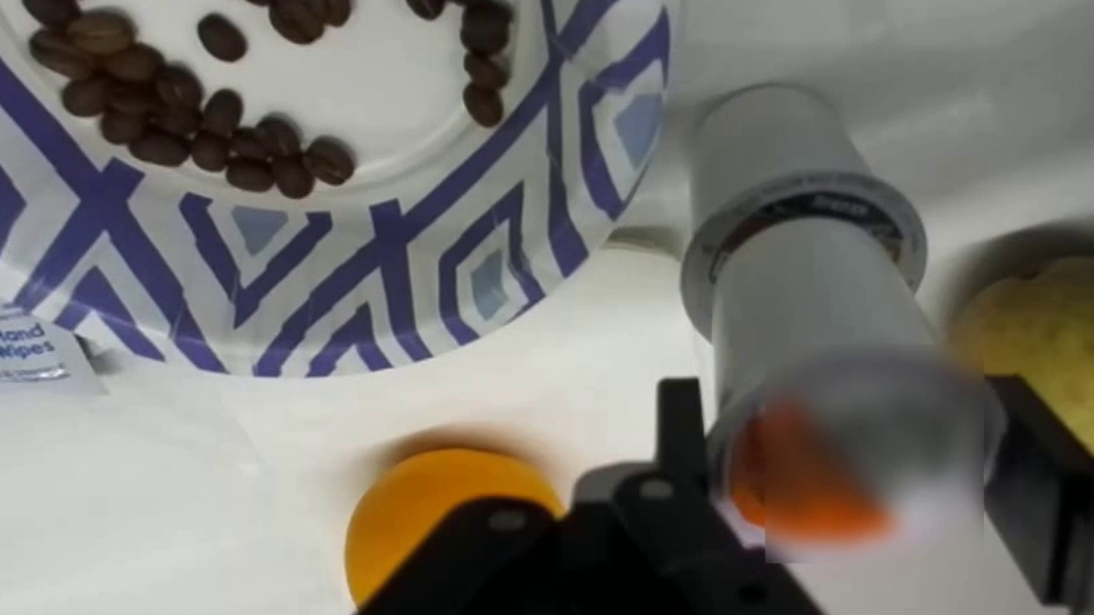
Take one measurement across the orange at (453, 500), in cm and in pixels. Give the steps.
Actual size ≈ 5.3 cm
Opposite edges: (345, 549), (529, 467)
Size in pixels = sqrt((529 - 345)^2 + (549 - 467)^2) = 201 px
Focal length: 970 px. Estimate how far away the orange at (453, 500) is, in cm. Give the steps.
Distance = focal length * actual size / size in pixels = 970 * 5.3 / 201 = 25.6 cm
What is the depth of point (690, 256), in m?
0.191
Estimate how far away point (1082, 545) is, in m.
0.127
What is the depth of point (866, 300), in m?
0.158
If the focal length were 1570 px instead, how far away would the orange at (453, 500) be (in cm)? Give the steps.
Distance = focal length * actual size / size in pixels = 1570 * 5.3 / 201 = 41.4 cm
